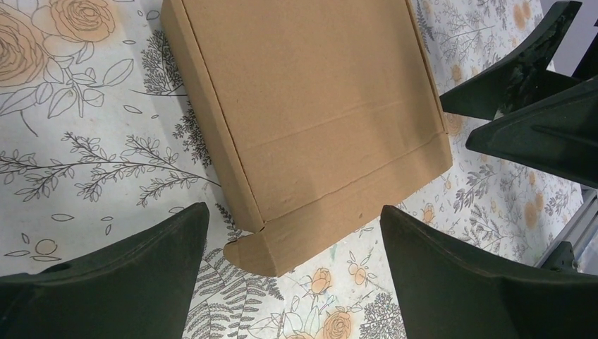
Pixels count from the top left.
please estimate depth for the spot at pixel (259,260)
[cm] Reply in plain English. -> The z-distance from the camera to the spot at pixel (259,260) is 16.8cm.
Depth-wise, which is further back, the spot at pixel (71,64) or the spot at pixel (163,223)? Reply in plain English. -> From the camera's viewpoint, the farther of the spot at pixel (71,64) and the spot at pixel (163,223) is the spot at pixel (71,64).
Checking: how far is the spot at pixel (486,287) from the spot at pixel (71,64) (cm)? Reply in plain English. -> The spot at pixel (486,287) and the spot at pixel (71,64) are 19.2cm apart.
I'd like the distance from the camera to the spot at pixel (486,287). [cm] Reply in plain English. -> The camera sees the spot at pixel (486,287) at a depth of 6.6cm.
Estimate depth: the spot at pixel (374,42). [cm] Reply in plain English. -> Seen from the camera, the spot at pixel (374,42) lies at a depth of 22.7cm.
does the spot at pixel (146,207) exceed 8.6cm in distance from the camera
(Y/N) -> Y
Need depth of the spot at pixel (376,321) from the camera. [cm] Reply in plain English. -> The spot at pixel (376,321) lies at roughly 24.6cm from the camera.
